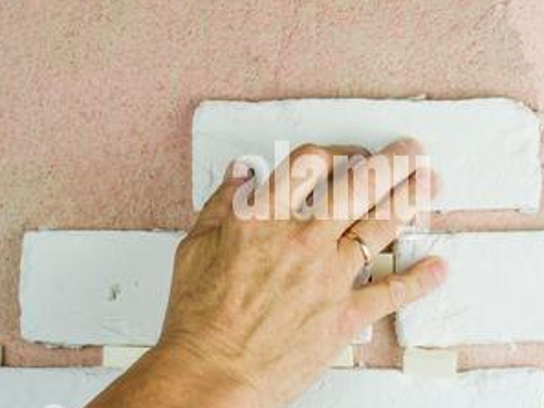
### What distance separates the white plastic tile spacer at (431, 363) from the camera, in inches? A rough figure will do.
26 in

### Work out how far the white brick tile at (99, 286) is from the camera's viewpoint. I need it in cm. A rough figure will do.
67 cm

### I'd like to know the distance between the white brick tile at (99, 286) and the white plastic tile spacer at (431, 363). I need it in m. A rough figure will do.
0.19 m

